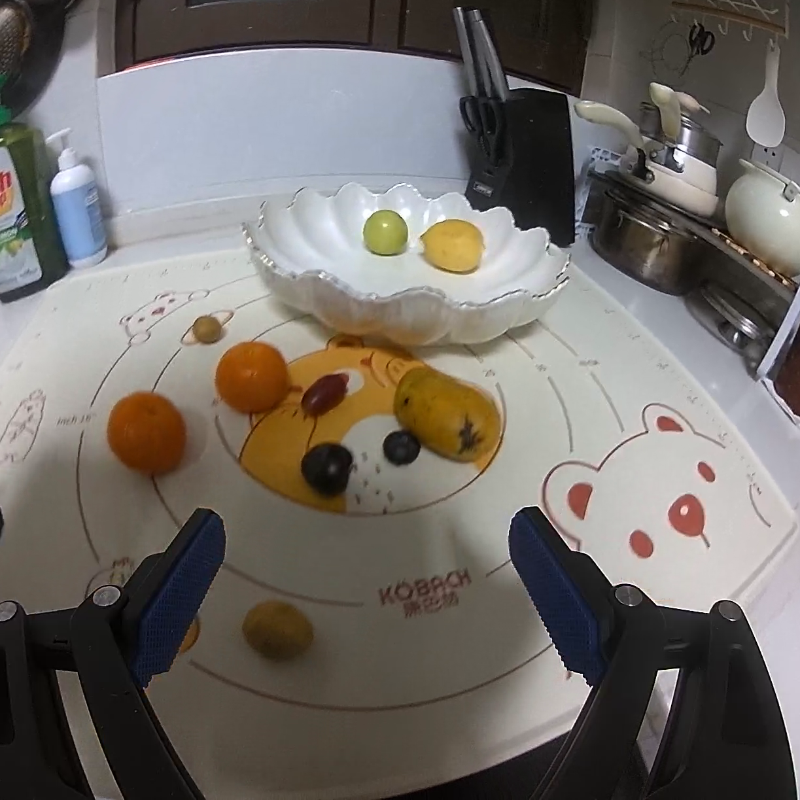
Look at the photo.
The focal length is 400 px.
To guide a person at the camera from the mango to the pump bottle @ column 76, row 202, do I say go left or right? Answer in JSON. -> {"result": "left"}
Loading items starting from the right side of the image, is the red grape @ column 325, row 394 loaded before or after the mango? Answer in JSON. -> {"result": "after"}
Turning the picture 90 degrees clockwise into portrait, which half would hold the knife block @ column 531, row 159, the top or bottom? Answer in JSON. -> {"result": "bottom"}
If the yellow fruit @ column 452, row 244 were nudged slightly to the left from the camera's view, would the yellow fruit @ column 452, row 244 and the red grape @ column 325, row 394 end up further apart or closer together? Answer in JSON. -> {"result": "closer together"}
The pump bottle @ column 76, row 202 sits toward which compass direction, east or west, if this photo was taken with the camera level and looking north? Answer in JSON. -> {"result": "west"}
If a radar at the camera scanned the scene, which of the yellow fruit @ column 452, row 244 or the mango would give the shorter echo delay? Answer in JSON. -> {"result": "the mango"}
